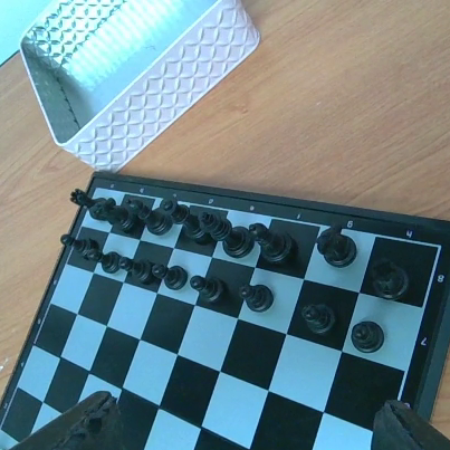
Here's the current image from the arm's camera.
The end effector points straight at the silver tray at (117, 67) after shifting 5.0 inches left and 1.9 inches up.
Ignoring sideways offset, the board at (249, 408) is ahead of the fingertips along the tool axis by 4.0 inches.
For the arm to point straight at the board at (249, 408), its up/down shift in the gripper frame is 4.0 inches down.
